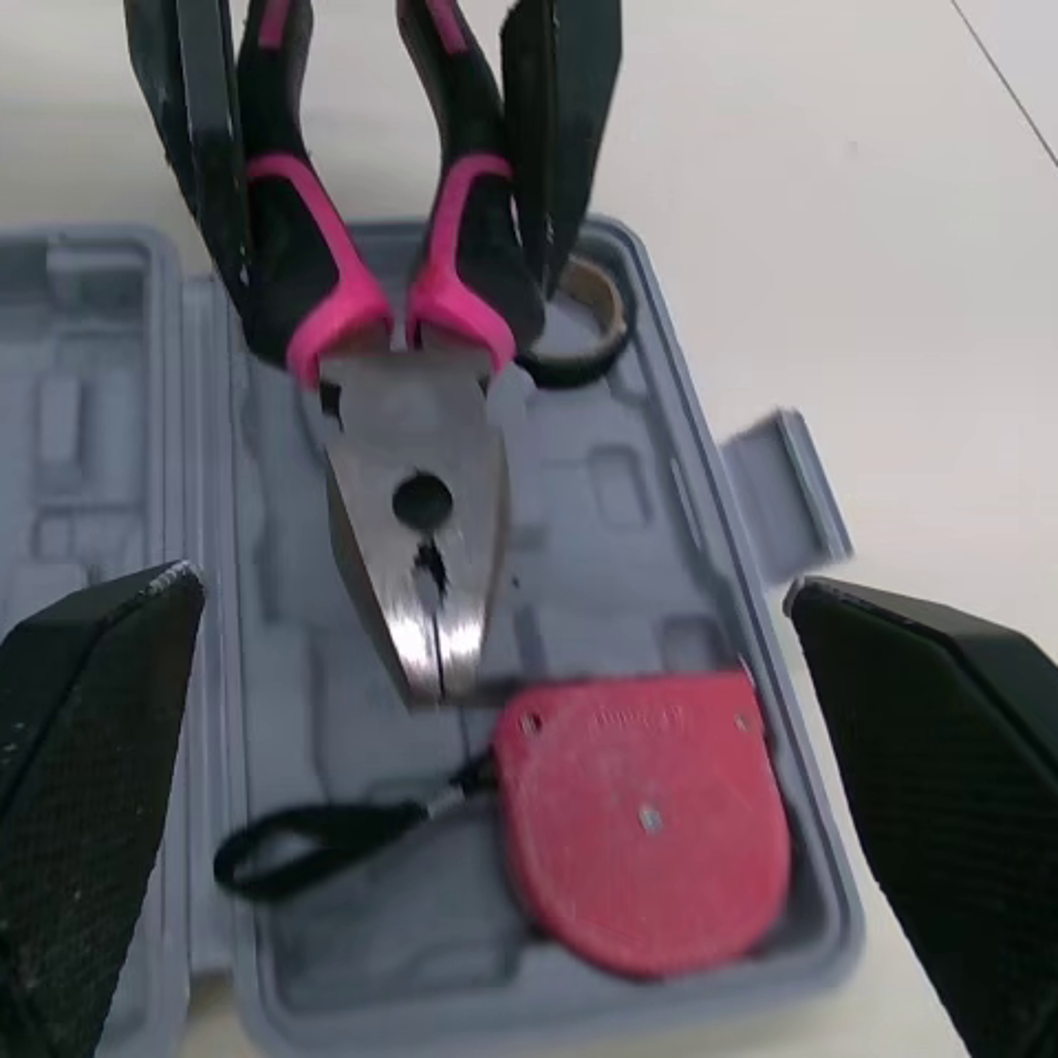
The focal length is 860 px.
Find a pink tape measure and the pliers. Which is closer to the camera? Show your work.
Pink tape measure: pixel (638, 787), depth ≈ 17.0 cm
Pliers: pixel (417, 463), depth ≈ 12.6 cm
Comparison: 12.6 < 17.0
Answer: pliers
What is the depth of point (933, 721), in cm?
7.3
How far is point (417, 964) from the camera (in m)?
0.163
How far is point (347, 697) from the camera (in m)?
0.184
